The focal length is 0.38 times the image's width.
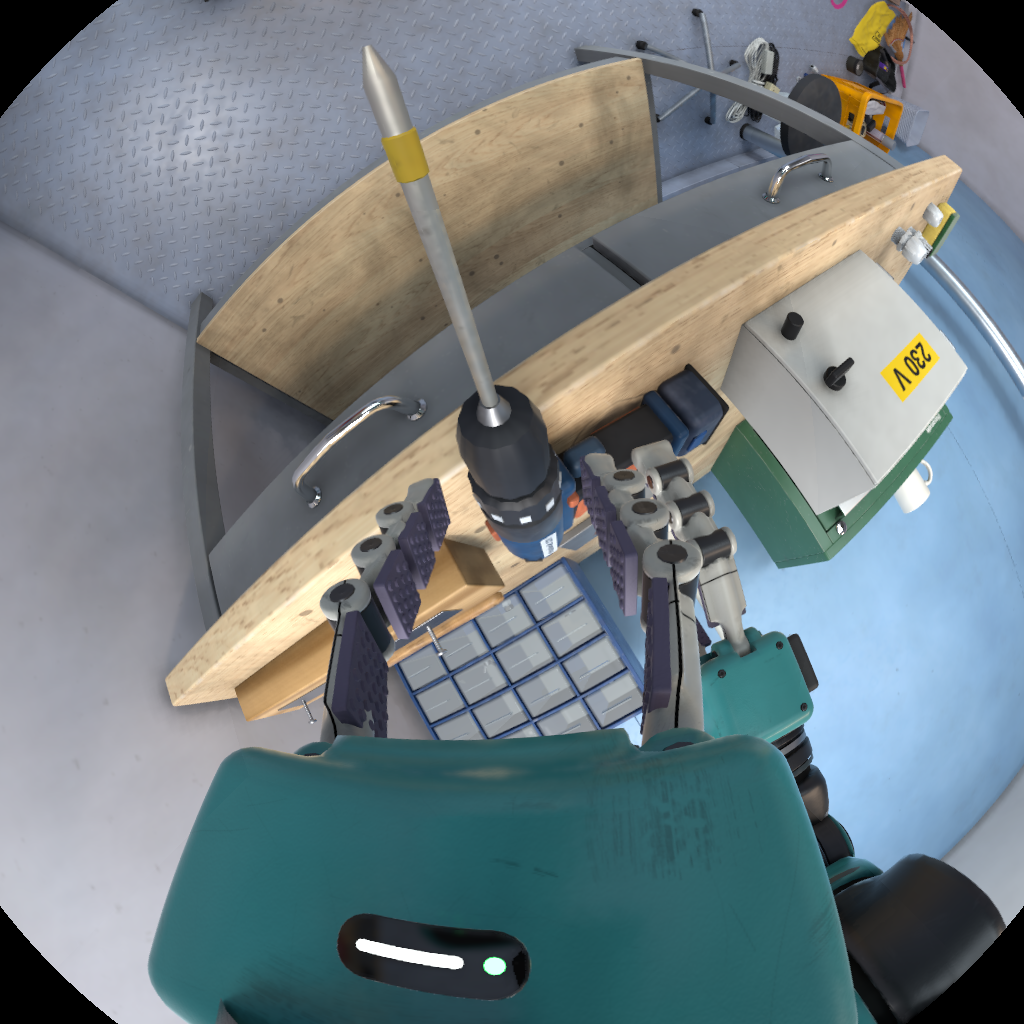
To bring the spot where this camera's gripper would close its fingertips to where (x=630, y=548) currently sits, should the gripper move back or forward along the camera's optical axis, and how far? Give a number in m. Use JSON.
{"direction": "back", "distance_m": 0.054}

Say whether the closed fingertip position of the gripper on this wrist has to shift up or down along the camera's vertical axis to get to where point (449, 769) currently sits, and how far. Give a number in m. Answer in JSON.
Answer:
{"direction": "down", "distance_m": 0.034}

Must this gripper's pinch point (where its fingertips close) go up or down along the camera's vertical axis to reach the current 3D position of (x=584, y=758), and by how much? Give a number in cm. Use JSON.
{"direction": "down", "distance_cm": 3.1}

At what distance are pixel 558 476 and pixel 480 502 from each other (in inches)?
1.74

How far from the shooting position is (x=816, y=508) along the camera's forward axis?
0.288 metres

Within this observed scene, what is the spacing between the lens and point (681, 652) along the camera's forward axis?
65 mm

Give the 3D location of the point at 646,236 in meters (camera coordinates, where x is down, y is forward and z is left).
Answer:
(-0.252, 0.280, -0.123)

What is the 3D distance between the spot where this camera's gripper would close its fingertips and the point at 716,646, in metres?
0.121

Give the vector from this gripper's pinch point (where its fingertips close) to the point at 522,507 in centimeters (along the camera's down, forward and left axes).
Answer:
(-0.1, 4.3, -0.5)

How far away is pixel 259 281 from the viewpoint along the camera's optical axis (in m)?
0.537

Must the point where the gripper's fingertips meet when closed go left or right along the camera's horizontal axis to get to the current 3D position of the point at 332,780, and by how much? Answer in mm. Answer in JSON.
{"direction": "left", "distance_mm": 23}

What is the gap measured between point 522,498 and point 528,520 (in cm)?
2.0

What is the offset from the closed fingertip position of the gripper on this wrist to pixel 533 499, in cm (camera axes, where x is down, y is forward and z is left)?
(-0.5, 4.2, -1.1)

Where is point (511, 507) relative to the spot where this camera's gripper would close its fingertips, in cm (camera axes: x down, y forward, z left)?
(-0.1, 4.3, 0.0)

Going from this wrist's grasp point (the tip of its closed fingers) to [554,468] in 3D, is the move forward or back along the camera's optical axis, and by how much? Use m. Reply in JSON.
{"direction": "forward", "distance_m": 0.047}

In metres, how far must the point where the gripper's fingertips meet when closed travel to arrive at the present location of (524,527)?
0.070

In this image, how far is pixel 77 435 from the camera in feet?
1.030

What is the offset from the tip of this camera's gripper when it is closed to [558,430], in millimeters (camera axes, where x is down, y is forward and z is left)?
(-52, 98, -30)

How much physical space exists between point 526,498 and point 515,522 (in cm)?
2.4

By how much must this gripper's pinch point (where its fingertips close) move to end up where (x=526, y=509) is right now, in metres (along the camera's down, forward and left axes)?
(0.000, 0.046, -0.008)
